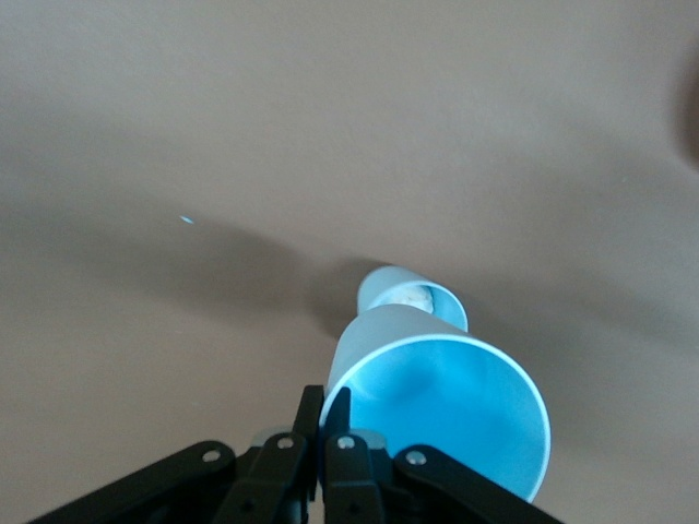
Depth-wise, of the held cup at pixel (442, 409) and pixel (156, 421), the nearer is the held cup at pixel (442, 409).
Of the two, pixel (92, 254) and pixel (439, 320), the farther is pixel (92, 254).
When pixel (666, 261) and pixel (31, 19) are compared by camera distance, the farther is pixel (666, 261).
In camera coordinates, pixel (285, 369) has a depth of 37 cm.
